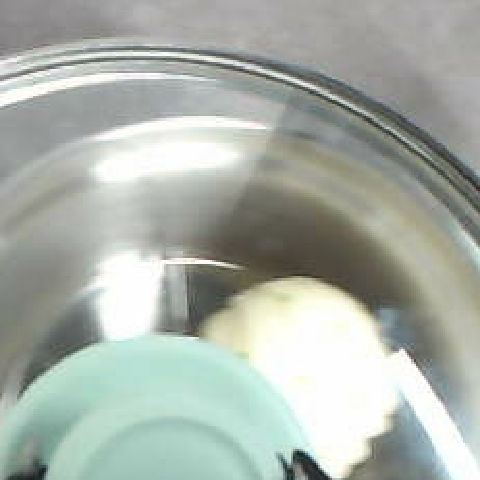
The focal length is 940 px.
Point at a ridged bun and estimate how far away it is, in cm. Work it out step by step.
Position in the image: (316, 364)
Edge pixels: (252, 286), (384, 431)
Apparent size = sqrt((384 - 252)^2 + (431 - 286)^2) = 196 px
Physical size: about 3.8 cm
Distance from the camera = focal length * physical size / apparent size = 940 * 3.8 / 196 = 18.2 cm
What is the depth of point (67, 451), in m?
0.110
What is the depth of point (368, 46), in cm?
40.5
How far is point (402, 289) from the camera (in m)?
0.174
